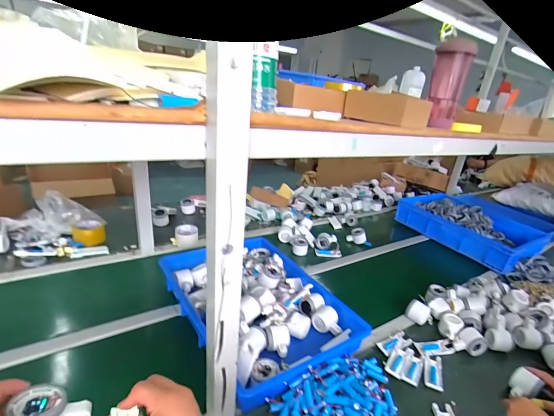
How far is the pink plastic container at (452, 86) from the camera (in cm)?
77.6
